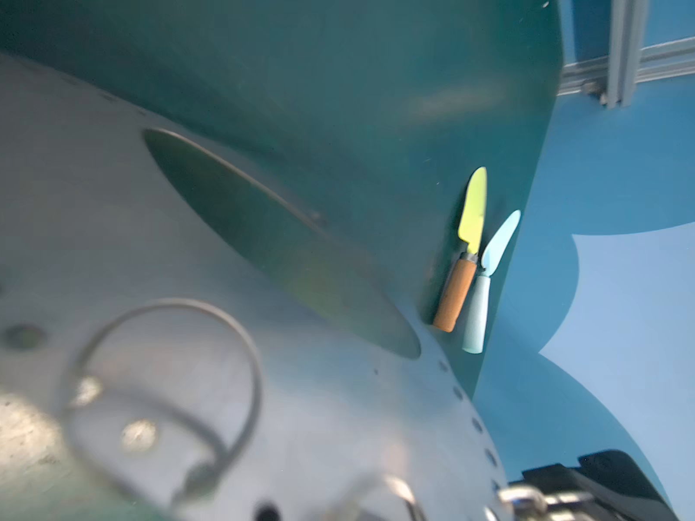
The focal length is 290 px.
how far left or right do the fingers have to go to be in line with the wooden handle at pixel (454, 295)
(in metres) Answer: 0.155 right
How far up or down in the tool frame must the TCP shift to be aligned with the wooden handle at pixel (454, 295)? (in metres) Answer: 0.066 down
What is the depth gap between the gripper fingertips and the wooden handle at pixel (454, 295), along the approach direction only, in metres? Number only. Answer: 0.226
